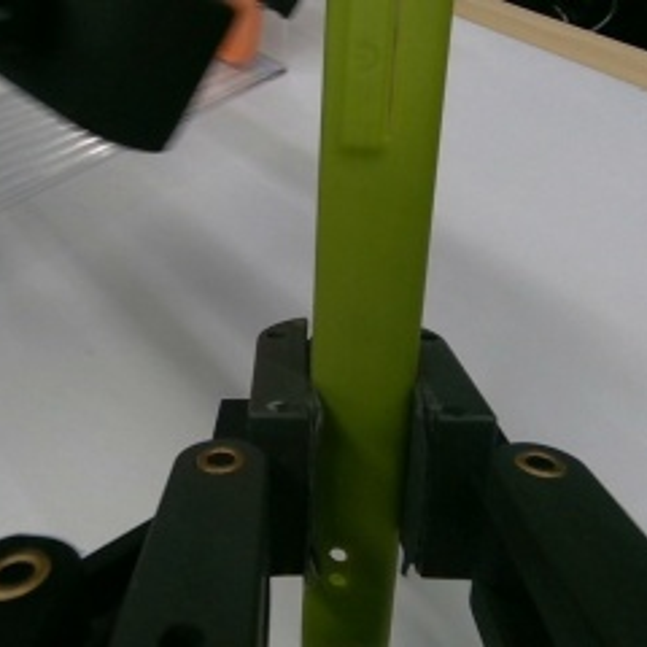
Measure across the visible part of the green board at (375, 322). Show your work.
Physical span: about 1.4 cm
Edge pixels: (313, 320), (418, 325)
Apparent span = sqrt((418 - 313)^2 + (325 - 320)^2) = 105 px
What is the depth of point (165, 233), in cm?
25.6
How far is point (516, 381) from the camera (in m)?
0.20
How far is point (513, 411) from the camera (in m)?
0.20
